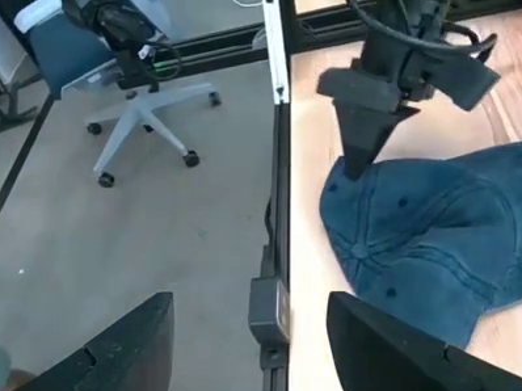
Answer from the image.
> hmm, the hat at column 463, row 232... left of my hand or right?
right
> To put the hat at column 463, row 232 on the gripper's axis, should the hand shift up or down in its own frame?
Down.
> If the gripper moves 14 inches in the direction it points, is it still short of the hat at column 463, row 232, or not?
No.
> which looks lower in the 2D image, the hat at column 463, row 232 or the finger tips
The finger tips.
